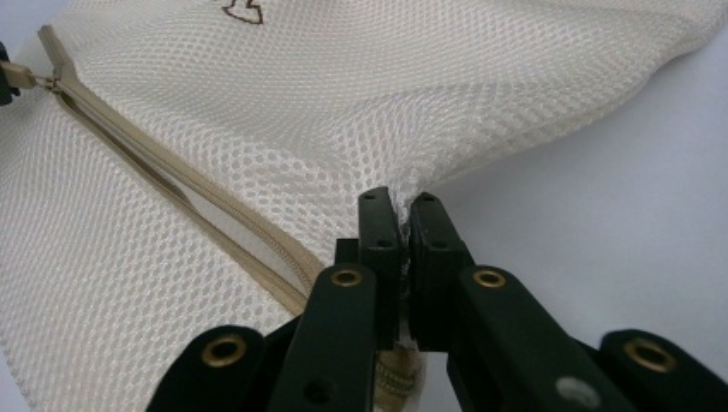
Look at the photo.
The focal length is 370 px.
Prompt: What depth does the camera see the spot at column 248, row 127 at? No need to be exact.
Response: approx. 7 in

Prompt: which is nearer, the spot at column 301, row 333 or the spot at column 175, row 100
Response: the spot at column 301, row 333

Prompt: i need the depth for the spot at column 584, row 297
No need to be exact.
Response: approx. 5 in

